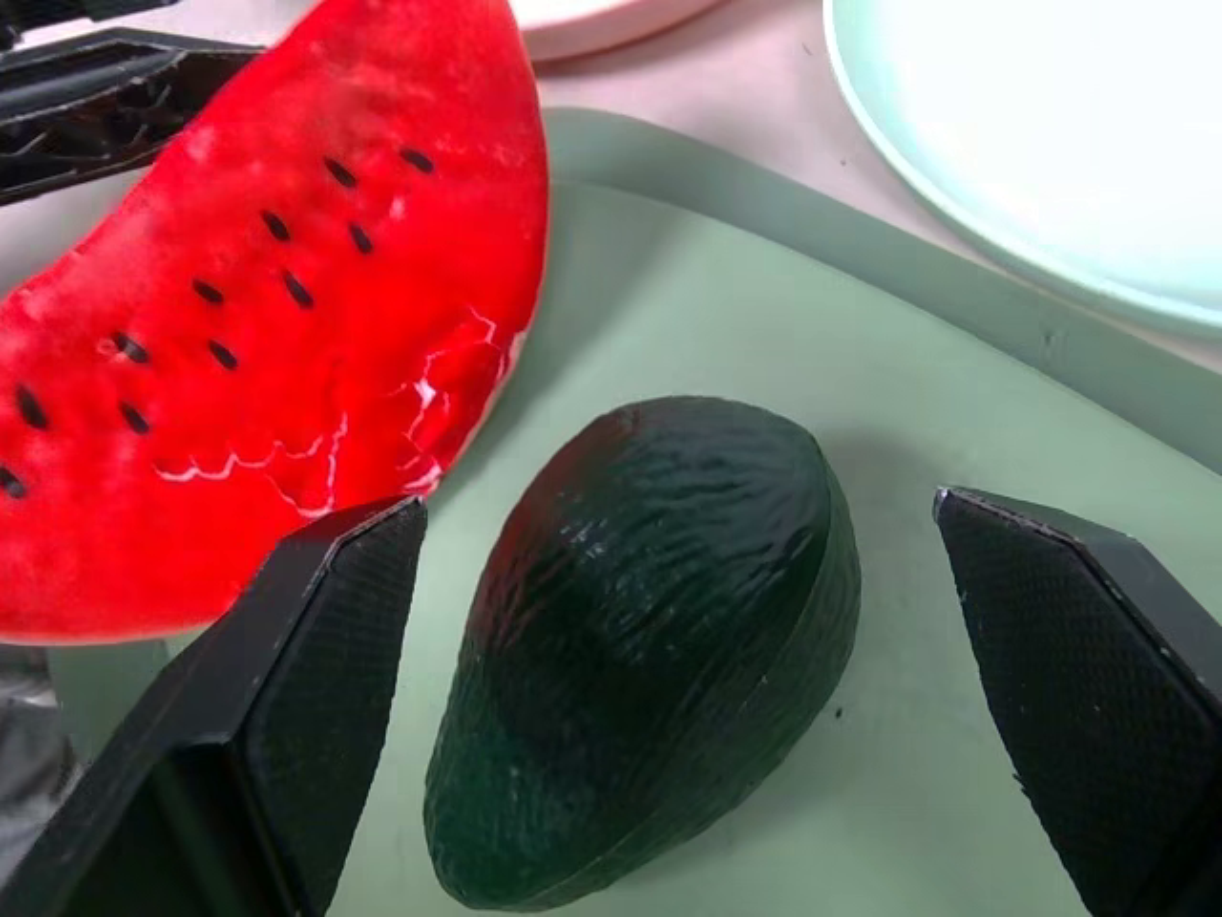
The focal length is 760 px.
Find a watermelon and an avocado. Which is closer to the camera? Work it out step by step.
Watermelon: pixel (270, 383), depth ≈ 13.5 cm
Avocado: pixel (650, 633), depth ≈ 9.2 cm
Compare the depths: 9.2 < 13.5
Closer to the camera: avocado
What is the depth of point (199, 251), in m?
0.124
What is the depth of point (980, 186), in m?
0.154
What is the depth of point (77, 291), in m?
0.118
